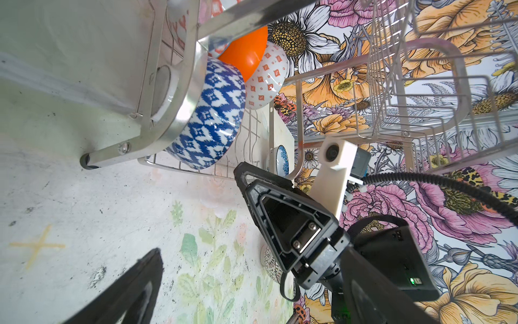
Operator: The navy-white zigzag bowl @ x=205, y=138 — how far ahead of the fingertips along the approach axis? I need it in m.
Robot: Approx. 0.090 m
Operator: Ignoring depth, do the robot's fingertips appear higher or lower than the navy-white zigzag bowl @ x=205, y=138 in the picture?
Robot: Lower
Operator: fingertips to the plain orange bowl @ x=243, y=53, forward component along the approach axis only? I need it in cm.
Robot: Approx. 21.3 cm
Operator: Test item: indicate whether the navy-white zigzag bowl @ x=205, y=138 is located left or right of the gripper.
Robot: Left
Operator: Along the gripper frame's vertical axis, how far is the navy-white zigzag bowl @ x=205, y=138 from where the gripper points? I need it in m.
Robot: Up by 0.028 m
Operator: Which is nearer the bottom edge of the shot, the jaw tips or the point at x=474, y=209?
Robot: The jaw tips
